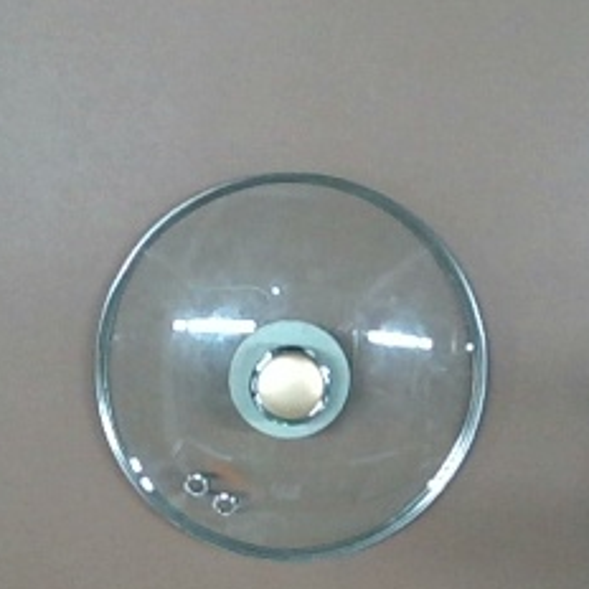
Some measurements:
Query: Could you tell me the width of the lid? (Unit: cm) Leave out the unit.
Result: 24.2
